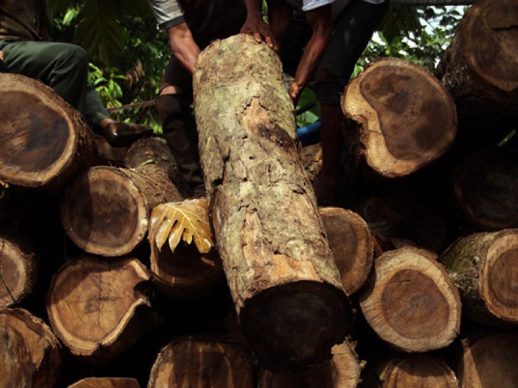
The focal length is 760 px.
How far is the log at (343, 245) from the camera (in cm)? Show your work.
Opposite edges: (325, 207), (354, 294)
True size: about 37.7 cm
Size in the image = sqrt((354 - 325)^2 + (294 - 207)^2) = 92 px
Depth = focal length * true size / size in the image = 760 * 37.7 / 92 = 311.4 cm
